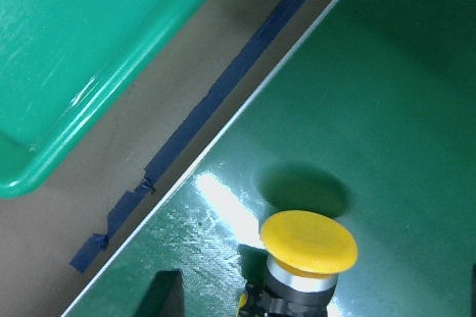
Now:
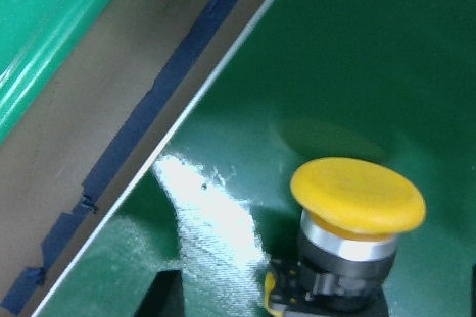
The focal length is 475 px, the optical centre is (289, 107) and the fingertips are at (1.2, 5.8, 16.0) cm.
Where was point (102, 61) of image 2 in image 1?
[170, 72]
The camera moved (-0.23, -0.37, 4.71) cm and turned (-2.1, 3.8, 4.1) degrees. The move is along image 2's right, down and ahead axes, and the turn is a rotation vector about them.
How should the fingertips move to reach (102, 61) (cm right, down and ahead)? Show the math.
Match in image 1: (170, 72)
Lens distortion: small
Without the rotation = (170, 72) rotated by (2.1, -3.8, -4.1) degrees = (133, 64)
Disparity in x = 133 - 102 = 31 px
Pixels from centre = 133 - 289 = -156 px
Depth = (focal length × move right - pixels from centre × move ahead) / disparity = (475 × (-0.23) - (-156) × 4.71) / 31 = (-109.25 - (-734.76)) / 31 = 625.51 / 31 = 20.2 cm
Right of the camera = (x - centre x) × depth / focal length = (102 - 289) × 20.2 / 475 = -8.0 cm
Down from the camera = (y - centre y) × depth / focal length = (61 - 107) × 20.2 / 475 = -2.0 cm
Offset = (right, down, depth) - fingertips = (-8.0, -2.0, 20.2) - (1.2, 5.8, 16.0) = (-9.2, -7.8, 4.2) cm
Between the fingers? no
